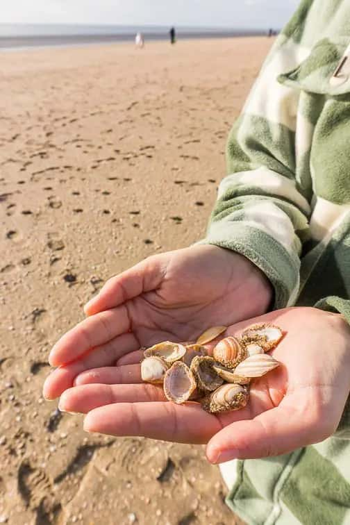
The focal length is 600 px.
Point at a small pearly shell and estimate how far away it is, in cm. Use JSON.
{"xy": [256, 365], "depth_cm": 36.2}
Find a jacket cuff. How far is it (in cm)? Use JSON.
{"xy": [261, 257], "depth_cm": 39.8}
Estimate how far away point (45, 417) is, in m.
0.511
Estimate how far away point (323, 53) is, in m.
0.407
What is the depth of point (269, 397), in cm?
34.7
